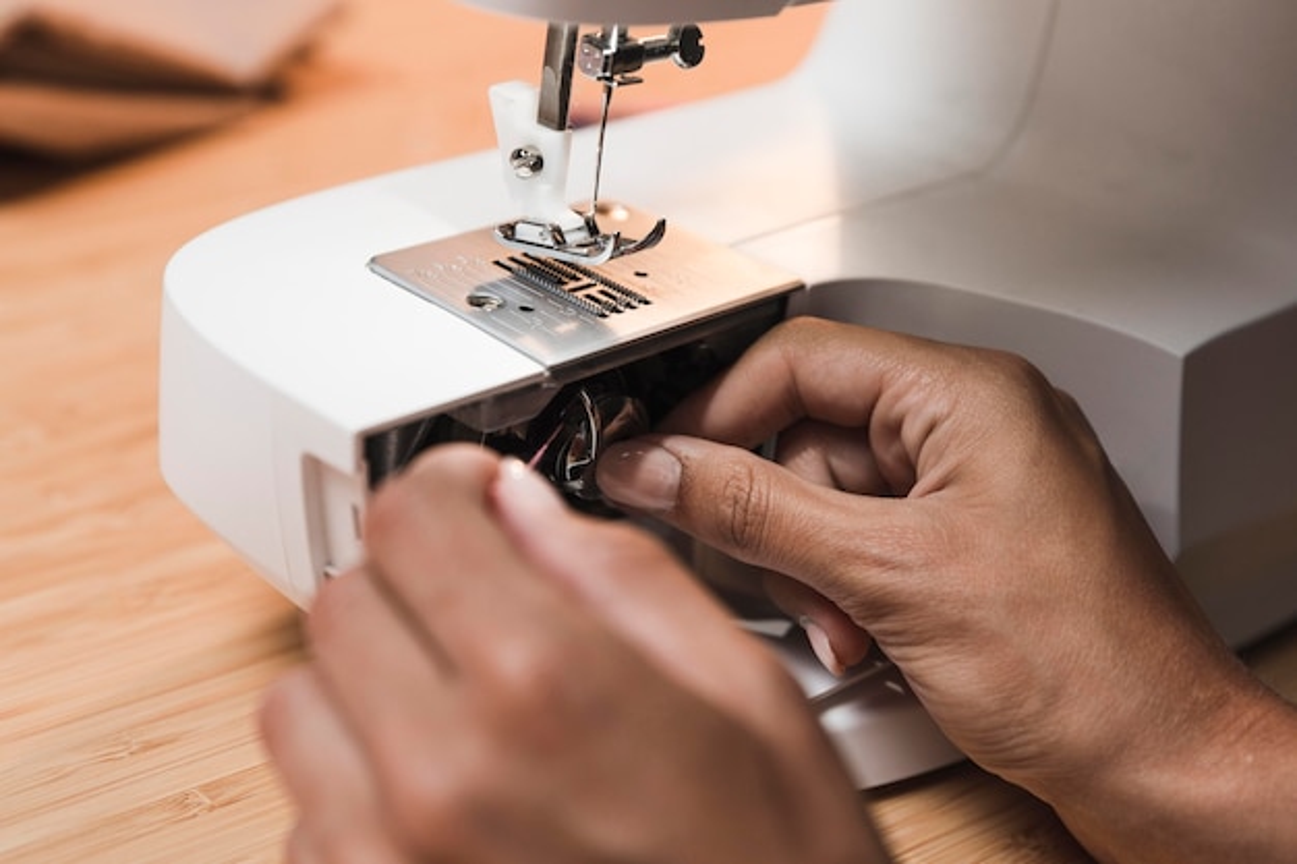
How far does the presser foot lie from the point of view of this shot? No need to be exact. 55 cm
Longest side of the metal throat plate — how long? No need to be exact. 9 cm
